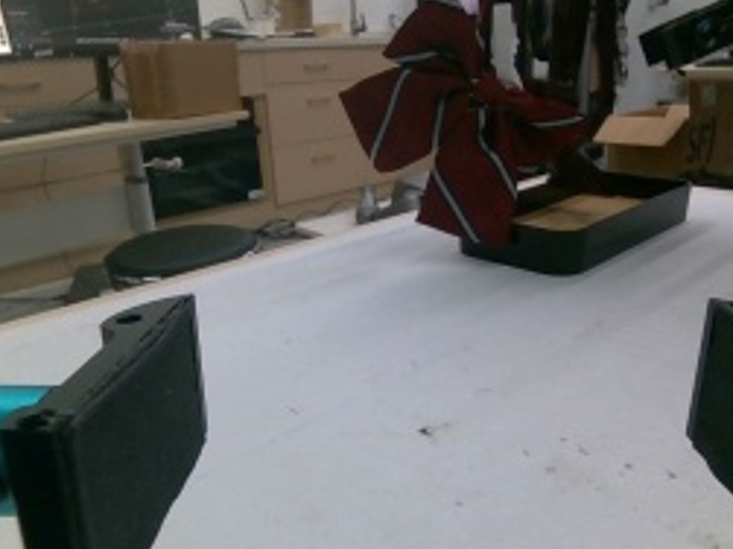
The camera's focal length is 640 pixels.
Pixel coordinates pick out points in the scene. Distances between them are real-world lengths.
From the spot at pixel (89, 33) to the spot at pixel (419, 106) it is 164.4 cm.
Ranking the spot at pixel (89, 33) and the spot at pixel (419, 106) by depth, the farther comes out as the spot at pixel (89, 33).
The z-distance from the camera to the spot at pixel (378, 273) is 42.5 cm.
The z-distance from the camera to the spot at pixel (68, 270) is 247.2 cm.
